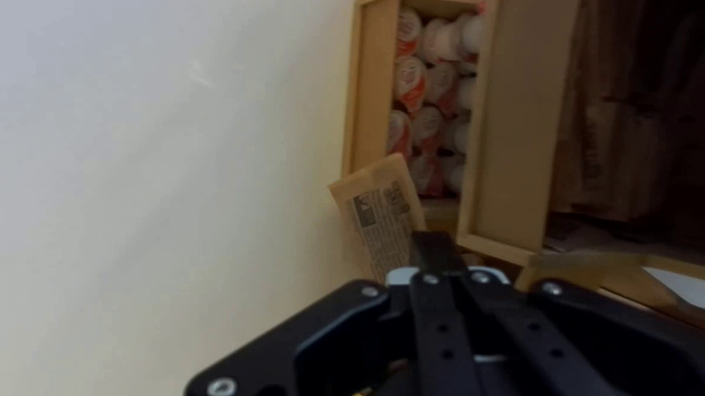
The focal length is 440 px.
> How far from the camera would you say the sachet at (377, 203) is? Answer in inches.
Roughly 7 in.
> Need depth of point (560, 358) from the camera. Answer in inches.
Roughly 3 in.
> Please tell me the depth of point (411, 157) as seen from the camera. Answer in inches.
Roughly 14 in.
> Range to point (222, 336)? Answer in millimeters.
Roughly 330 mm.
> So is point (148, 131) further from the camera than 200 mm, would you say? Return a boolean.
True
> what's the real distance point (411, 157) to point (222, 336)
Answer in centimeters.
Roughly 20 cm.
